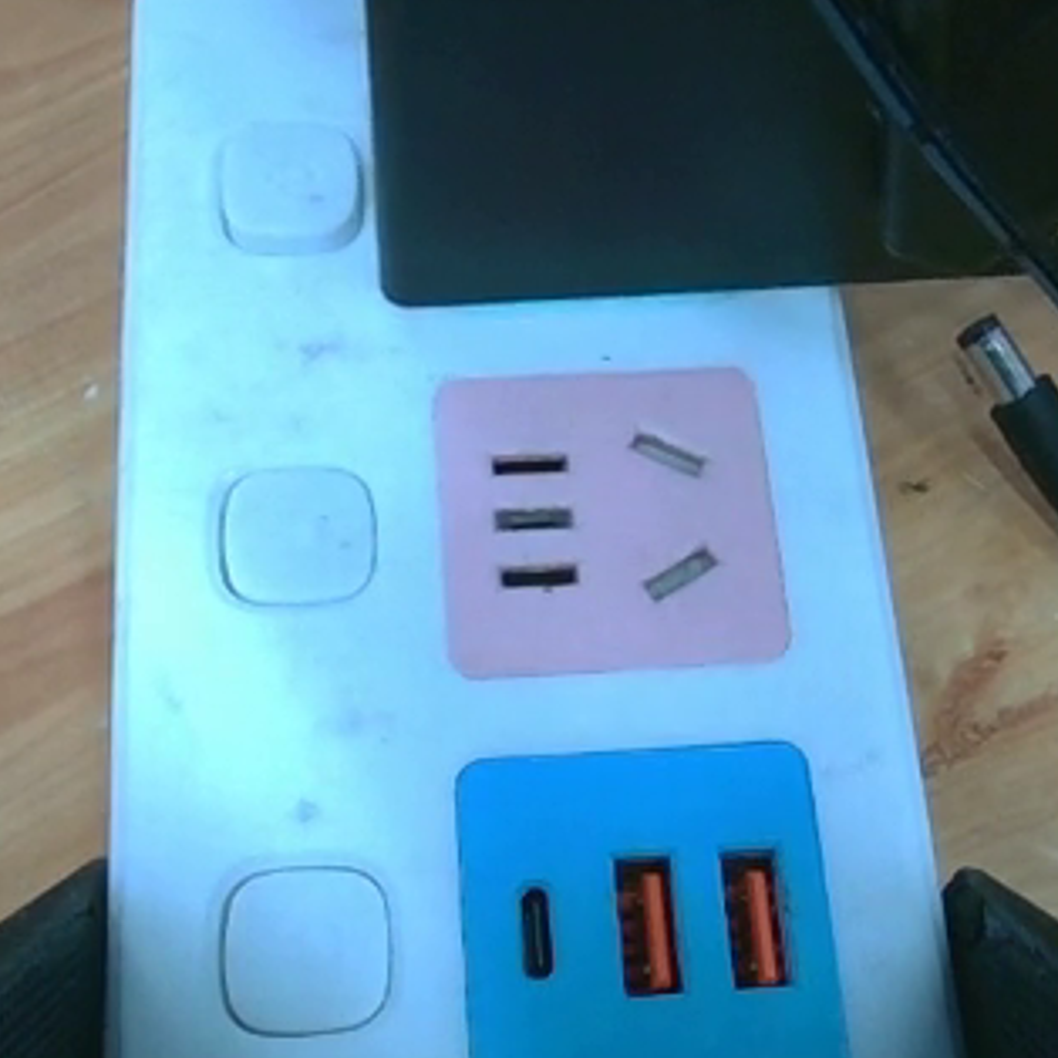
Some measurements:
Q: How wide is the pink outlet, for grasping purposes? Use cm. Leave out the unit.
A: 3.3
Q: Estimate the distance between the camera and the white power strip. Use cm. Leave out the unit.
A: 12.8
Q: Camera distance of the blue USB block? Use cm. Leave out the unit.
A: 13.3
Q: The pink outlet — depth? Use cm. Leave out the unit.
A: 14.7
